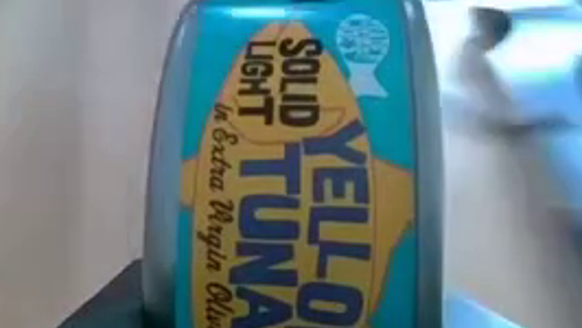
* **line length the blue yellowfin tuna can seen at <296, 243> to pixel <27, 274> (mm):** 178
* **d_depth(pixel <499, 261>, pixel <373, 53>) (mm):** 376
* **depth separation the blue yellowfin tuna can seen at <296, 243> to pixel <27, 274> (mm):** 151
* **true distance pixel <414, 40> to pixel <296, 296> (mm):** 33
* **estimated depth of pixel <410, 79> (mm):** 83
